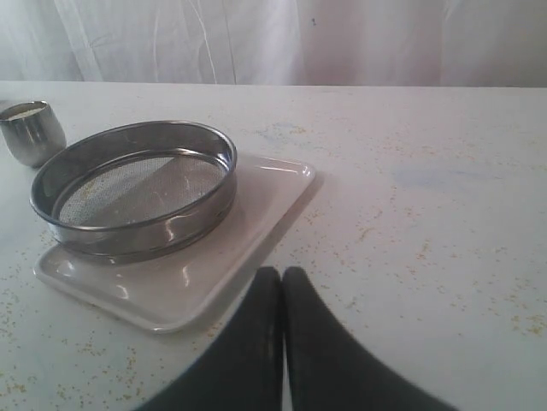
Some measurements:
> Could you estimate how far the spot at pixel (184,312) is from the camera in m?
around 0.337m
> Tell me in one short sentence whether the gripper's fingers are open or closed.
The gripper's fingers are closed together.
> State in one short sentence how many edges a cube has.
A cube has 12 edges.
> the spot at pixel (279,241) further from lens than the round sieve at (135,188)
no
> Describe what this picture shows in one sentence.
A round metal sieve rests on a pale tray on a speckled white table, with a metal cup behind it at the left and dark gripper fingers in the foreground.
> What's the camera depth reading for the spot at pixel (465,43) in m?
around 0.656m
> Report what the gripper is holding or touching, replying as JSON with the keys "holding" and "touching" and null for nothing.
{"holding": null, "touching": null}
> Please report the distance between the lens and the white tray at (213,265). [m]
around 0.377m
